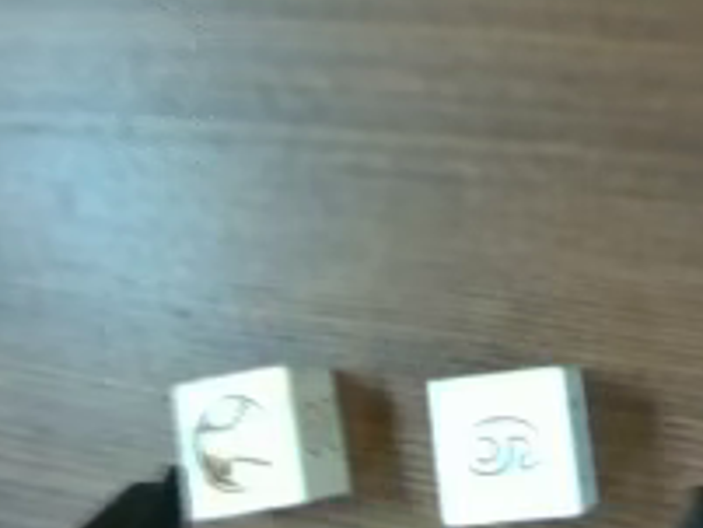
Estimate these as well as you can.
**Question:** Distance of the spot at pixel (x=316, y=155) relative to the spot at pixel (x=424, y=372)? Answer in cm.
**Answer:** ~6.2 centimeters

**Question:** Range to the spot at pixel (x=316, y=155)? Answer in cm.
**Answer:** ~29.4 centimeters

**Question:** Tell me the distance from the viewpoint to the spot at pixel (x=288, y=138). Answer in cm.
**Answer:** ~29.7 centimeters

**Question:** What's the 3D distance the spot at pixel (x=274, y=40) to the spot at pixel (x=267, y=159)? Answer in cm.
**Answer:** ~3.2 centimeters

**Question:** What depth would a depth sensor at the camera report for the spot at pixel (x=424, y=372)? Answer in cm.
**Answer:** ~27.9 centimeters

